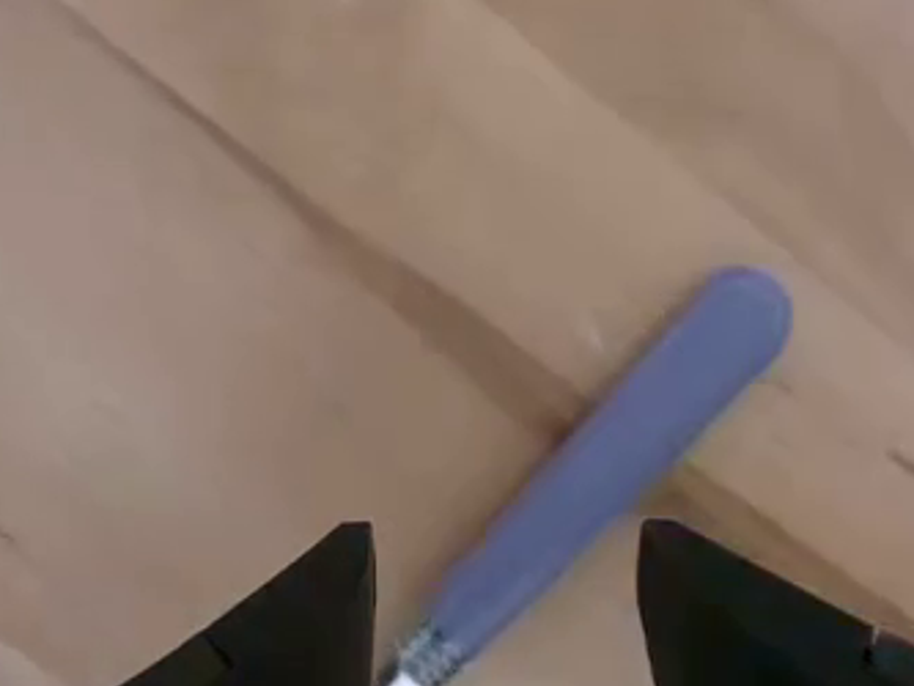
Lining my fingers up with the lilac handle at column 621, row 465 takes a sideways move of 1in right.
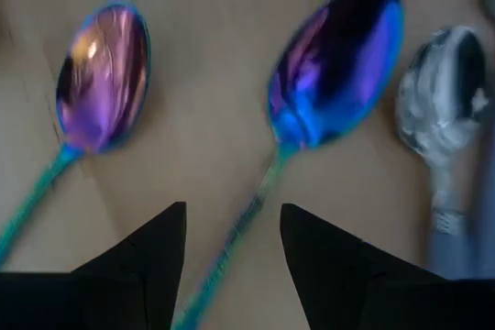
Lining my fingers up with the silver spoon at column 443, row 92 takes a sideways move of 3in right.
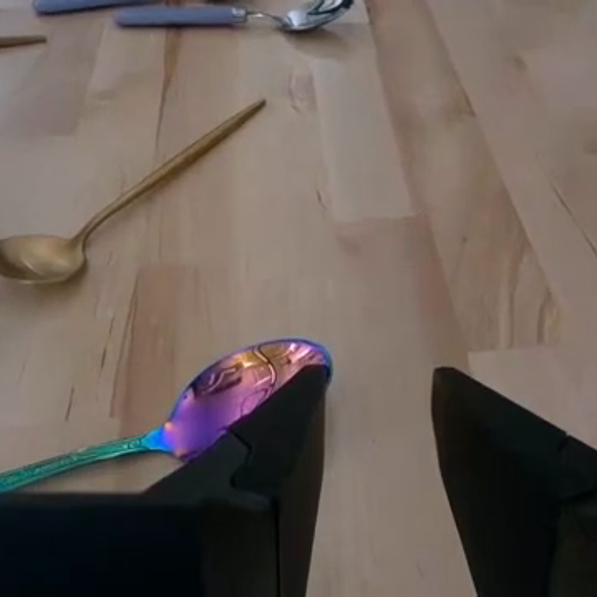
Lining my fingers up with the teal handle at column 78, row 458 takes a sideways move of 4in left.
